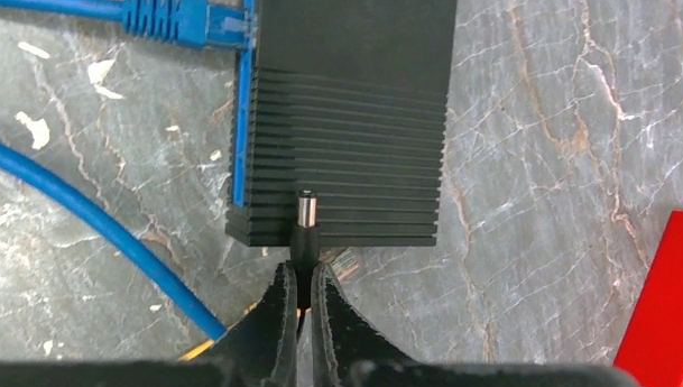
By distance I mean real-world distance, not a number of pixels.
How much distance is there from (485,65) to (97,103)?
14.5cm

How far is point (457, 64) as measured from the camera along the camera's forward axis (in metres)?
0.19

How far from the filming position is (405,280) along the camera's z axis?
19.4 centimetres

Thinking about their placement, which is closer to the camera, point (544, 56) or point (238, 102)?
point (238, 102)

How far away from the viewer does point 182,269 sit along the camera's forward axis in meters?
0.16

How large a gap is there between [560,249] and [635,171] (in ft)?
0.19

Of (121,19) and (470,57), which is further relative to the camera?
(470,57)

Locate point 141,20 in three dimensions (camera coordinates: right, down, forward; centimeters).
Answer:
(-5.5, -4.8, 13.3)

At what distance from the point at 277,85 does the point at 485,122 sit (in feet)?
0.33

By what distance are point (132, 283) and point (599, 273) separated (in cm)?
21.3

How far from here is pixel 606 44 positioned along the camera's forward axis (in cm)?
22.7

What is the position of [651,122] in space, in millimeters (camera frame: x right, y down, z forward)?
(150, -34, 245)

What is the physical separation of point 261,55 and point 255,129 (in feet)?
0.07

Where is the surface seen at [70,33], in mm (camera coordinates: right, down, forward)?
(-78, -46, 136)

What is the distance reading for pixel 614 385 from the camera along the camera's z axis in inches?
1.34

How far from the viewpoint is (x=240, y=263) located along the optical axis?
0.538ft

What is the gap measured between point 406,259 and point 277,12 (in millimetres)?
105

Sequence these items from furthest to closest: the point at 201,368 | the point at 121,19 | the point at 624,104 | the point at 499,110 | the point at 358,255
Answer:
1. the point at 624,104
2. the point at 499,110
3. the point at 358,255
4. the point at 121,19
5. the point at 201,368

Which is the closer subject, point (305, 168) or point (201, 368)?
point (201, 368)

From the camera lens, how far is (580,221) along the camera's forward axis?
232 millimetres

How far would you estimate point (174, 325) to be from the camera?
0.512 ft

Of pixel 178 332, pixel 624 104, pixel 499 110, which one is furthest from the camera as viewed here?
pixel 624 104

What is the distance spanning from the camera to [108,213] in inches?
5.61
